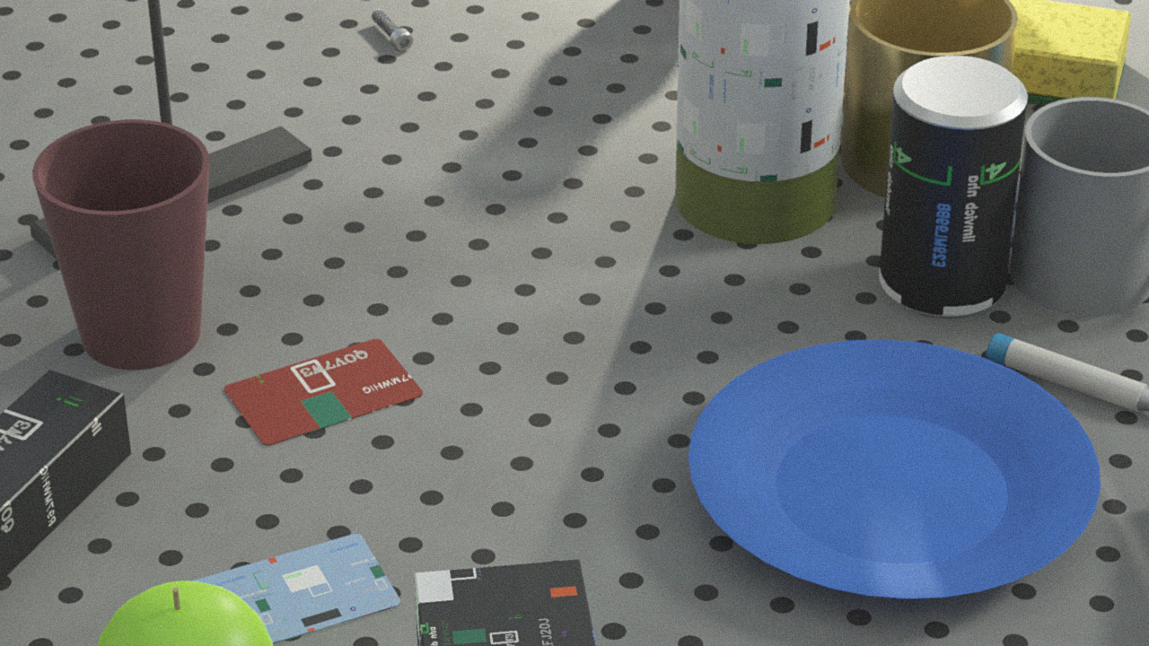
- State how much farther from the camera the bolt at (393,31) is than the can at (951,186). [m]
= 0.27
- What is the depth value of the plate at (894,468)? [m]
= 1.29
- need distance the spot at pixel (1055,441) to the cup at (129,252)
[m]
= 0.45
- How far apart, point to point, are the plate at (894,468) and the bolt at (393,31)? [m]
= 0.48
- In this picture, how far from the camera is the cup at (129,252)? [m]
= 1.31
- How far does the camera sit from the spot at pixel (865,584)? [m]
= 1.20
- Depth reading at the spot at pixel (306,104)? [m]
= 1.57
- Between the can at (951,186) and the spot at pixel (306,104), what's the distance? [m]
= 0.41
